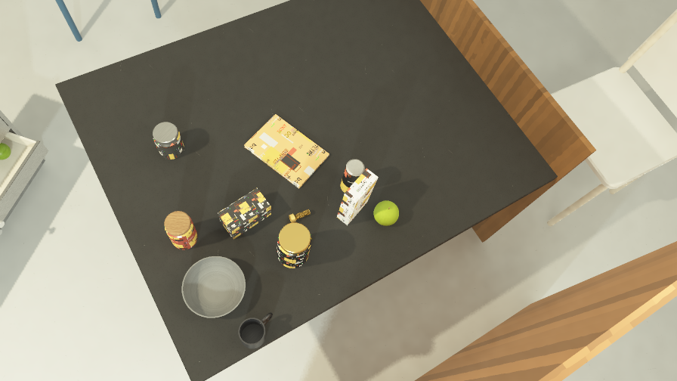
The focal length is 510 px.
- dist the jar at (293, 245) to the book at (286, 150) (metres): 0.4
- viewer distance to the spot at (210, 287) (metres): 1.4
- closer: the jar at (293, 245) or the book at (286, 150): jar
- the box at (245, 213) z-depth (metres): 1.4
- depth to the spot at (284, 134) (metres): 1.6
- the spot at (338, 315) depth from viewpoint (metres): 2.0
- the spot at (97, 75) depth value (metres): 1.6
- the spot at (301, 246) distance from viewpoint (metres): 1.3
